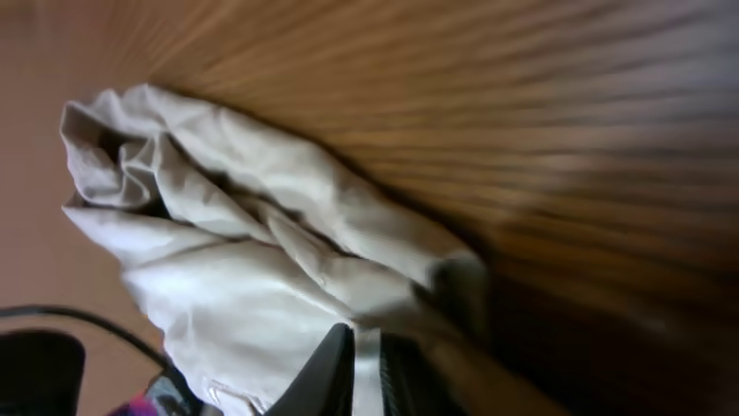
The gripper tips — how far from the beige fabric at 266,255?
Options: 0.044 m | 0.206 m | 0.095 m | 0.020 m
0.044 m
